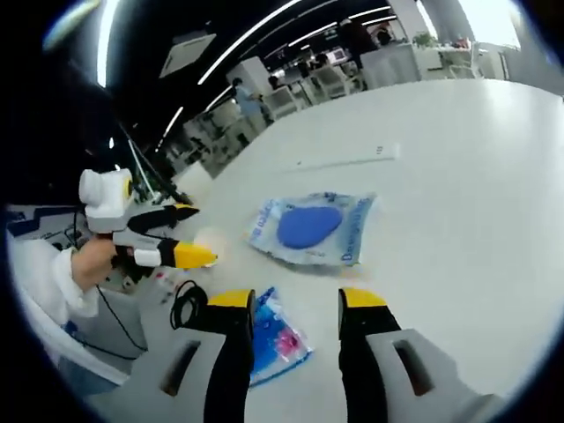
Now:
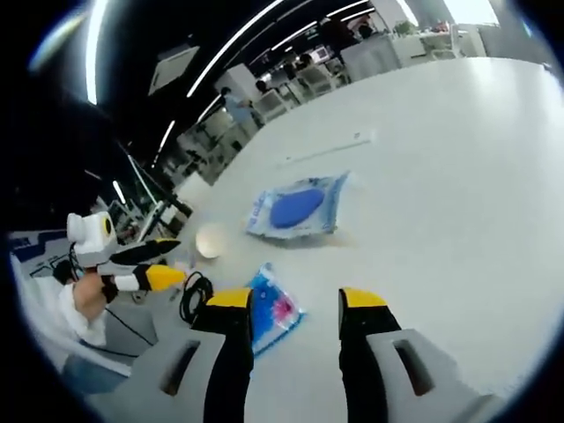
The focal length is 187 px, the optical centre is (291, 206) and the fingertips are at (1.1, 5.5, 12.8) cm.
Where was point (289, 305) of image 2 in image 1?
[296, 340]
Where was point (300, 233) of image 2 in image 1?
[313, 261]
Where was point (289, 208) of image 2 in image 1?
[300, 225]
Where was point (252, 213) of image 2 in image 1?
[257, 223]
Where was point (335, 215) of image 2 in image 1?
[358, 247]
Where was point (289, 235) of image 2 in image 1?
[300, 260]
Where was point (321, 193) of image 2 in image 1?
[339, 213]
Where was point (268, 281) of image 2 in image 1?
[274, 314]
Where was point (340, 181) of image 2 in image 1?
[365, 204]
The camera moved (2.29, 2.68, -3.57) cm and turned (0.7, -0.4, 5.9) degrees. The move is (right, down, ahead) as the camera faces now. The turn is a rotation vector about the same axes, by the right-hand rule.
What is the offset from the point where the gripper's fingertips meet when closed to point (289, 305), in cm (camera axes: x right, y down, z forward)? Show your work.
In image 1: (296, 340)
Lens distortion: too large to triangulate
Estimated depth ≈ 19.3 cm
Right of the camera ≈ -0.2 cm
Down from the camera ≈ 11.4 cm
Offset = (right, down, depth) - fingertips = (-0.2, 11.4, 19.3) - (1.1, 5.5, 12.8) = (-1.3, 5.9, 6.5) cm
Would closing now pinch that exact spot? no
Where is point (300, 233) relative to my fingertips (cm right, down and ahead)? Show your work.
In image 1: (313, 261)
Lens distortion: small
Corrected for the turn = (313, 261) rotated by (-0.7, 0.4, -5.9) degrees = (320, 261)
Disparity in y = 261 - 233 = 28 px
Pixels from centre = 261 - 206 = 55 px
Depth = (focal length × move down - pixels from centre × move ahead) / disparity = (187 × 2.68 - 55 × (-3.57)) / 28 = (501.16 - (-196.35)) / 28 = 697.51 / 28 = 24.9 cm
Right of the camera = (x - centre x) × depth / focal length = (300 - 291) × 24.9 / 187 = 1.2 cm
Down from the camera = (y - centre y) × depth / focal length = (233 - 206) × 24.9 / 187 = 3.6 cm
Offset = (right, down, depth) - fingertips = (1.2, 3.6, 24.9) - (1.1, 5.5, 12.8) = (0.1, -1.9, 12.1) cm
Would closing now pinch that exact spot? no
